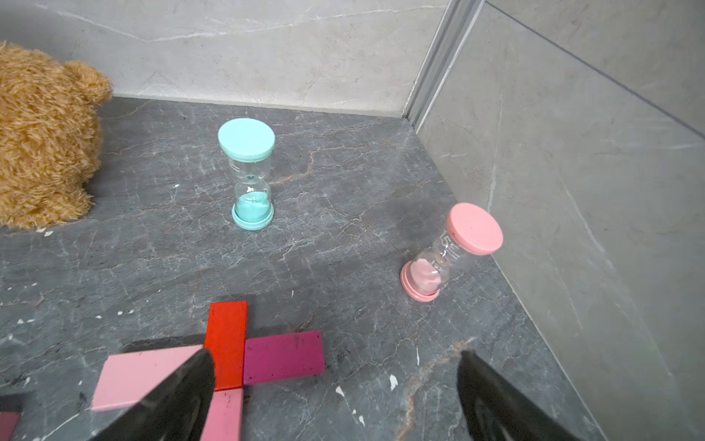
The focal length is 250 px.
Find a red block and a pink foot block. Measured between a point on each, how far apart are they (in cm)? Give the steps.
Red block: pixel (226, 329), depth: about 19.3 cm
Pink foot block: pixel (280, 357), depth: about 19.1 cm
Difference across the image: about 4.7 cm
Depth difference = 19.3 - 19.1 = 0.2 cm
Straight-line distance = sqrt(difference across the image^2 + depth difference^2) = sqrt(4.7^2 + 0.2^2) = 4.7 cm
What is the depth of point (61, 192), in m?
0.21
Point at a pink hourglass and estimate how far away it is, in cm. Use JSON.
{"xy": [471, 233], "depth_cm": 19.0}
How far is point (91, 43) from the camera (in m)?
0.32
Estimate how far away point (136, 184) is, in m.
0.27
